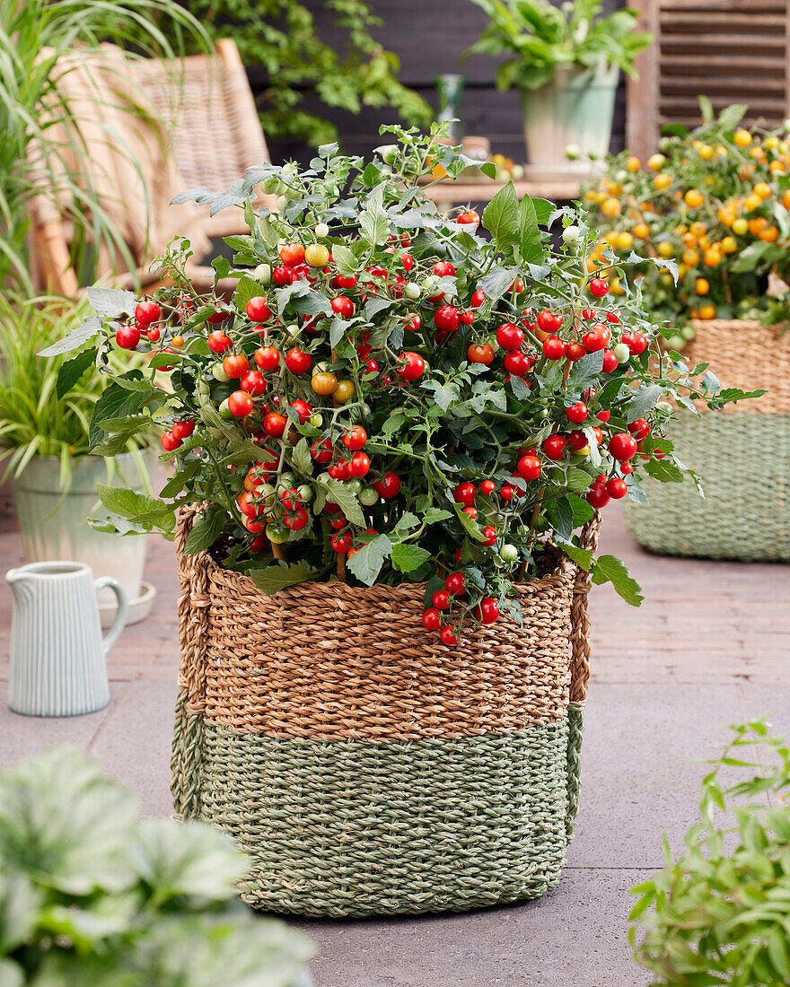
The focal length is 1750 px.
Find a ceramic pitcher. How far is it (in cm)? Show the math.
Position in the image: (59, 639)
Edges: (57, 716), (63, 562)
Size in the image = √((63 − 57)² + (716 − 562)²) = 154 px
True size ≈ 17.7 cm
Depth = focal length × true size ÷ size in the image = 1750 × 17.7 ÷ 154 = 201.1 cm
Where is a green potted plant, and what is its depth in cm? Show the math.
Position in the image: (389, 525)
Edges: (383, 910), (395, 128)
Size in the image = √((395 − 383)² + (910 − 128)²) = 782 px
True size ≈ 66.8 cm
Depth = focal length × true size ÷ size in the image = 1750 × 66.8 ÷ 782 = 149.5 cm
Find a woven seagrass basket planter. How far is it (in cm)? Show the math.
Position in the image: (381, 740)
Edges: (179, 704), (575, 773)
Size in the image = √((575 − 179)² + (773 − 704)²) = 402 px
True size ≈ 35.1 cm
Depth = focal length × true size ÷ size in the image = 1750 × 35.1 ÷ 402 = 152.8 cm
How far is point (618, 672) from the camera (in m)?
2.19
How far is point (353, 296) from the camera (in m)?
1.43
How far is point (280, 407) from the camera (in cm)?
143.6
